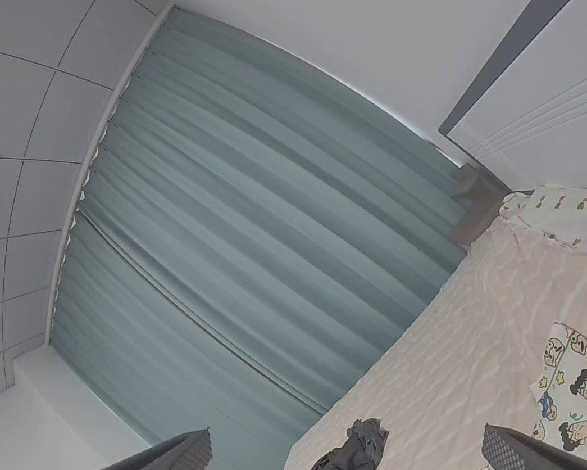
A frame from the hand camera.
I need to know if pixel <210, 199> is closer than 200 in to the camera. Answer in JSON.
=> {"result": true}
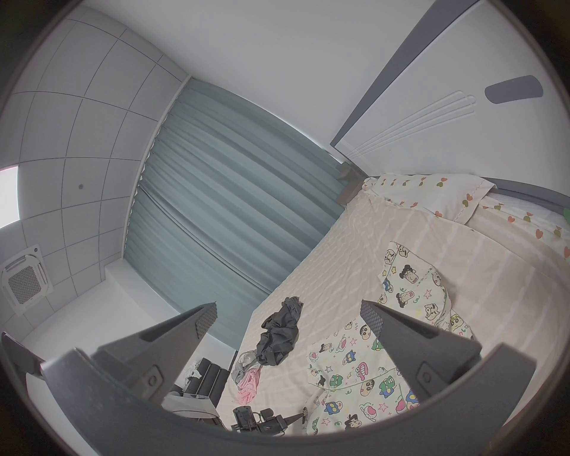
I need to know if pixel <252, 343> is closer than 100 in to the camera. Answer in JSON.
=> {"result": true}
